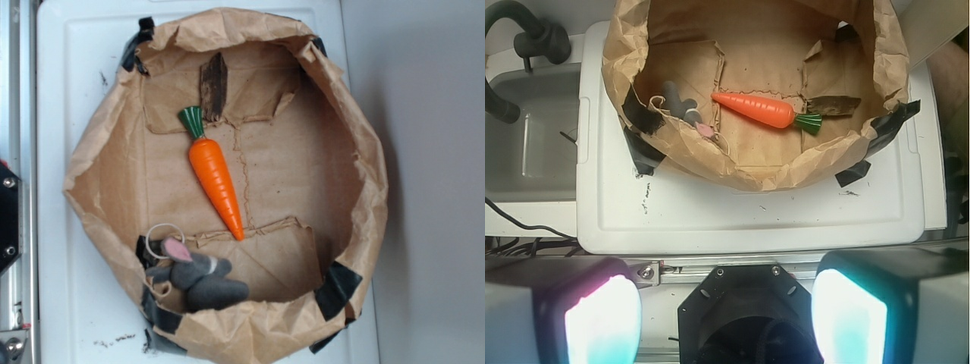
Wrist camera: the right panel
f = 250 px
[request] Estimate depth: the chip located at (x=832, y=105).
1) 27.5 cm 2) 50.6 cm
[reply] 1)
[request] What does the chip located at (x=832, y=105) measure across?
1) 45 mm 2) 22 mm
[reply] 2)
